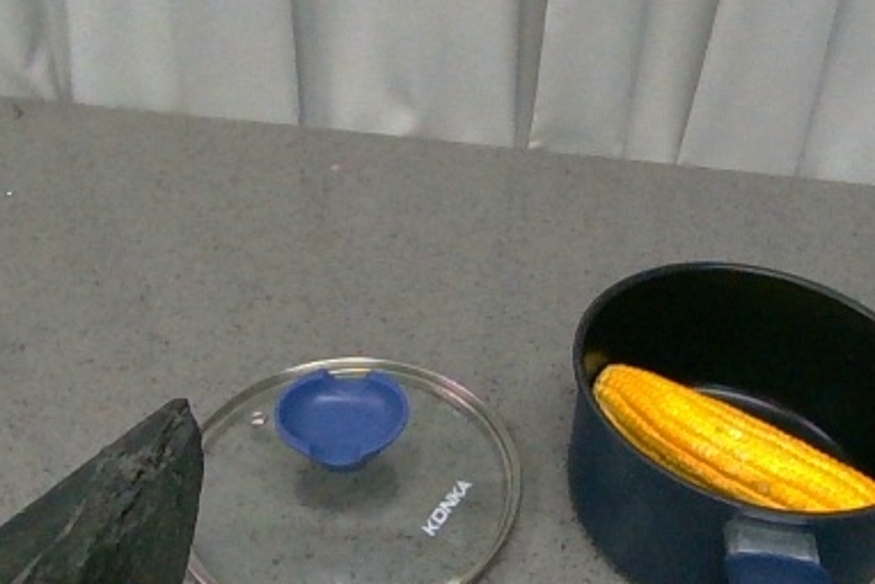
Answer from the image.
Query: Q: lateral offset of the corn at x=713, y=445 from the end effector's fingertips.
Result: right: 85 millimetres
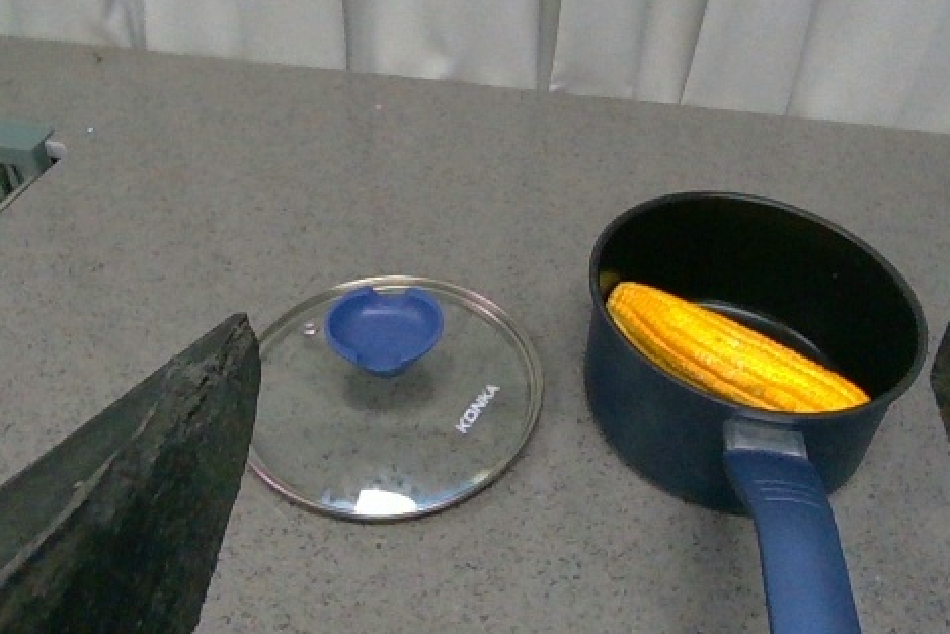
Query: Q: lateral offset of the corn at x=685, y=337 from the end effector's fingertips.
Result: right: 75 millimetres
